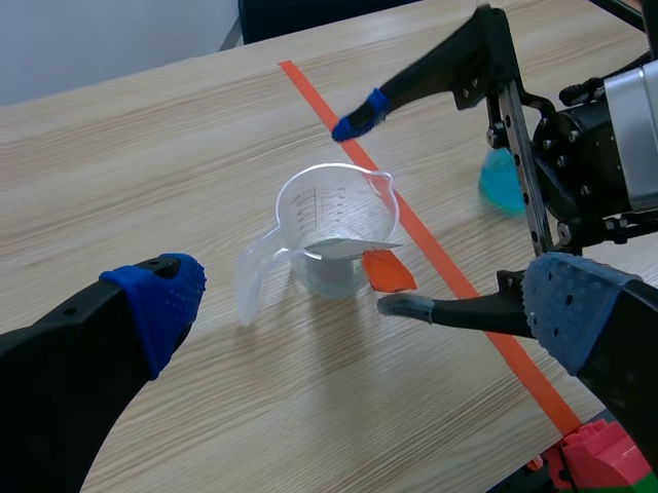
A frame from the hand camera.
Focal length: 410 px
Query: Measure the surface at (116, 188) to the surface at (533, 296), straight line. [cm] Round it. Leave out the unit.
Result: 44
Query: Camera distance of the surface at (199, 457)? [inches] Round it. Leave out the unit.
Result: 12
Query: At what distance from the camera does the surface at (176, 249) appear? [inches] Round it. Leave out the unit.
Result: 15
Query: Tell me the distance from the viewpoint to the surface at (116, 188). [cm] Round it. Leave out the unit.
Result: 43
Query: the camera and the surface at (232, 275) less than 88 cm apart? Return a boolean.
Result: True
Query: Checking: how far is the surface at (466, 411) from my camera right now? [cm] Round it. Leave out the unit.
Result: 31
